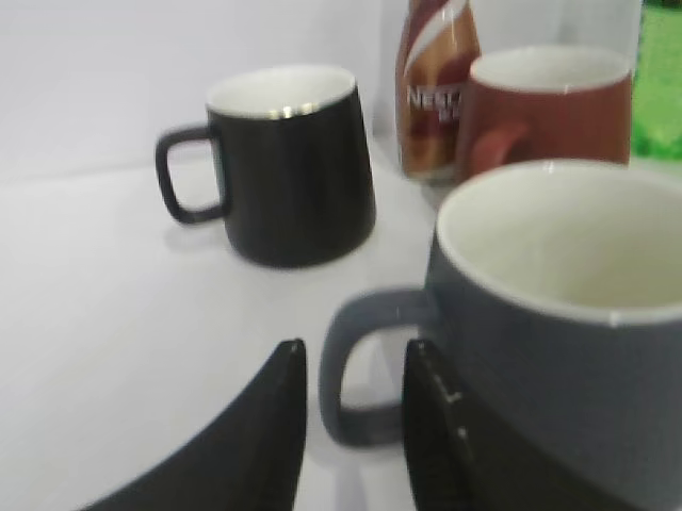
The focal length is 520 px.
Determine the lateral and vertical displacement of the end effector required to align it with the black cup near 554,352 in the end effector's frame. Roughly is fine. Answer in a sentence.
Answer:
Move 5 centimetres right and 0 centimetres up to align with the black cup near 554,352.
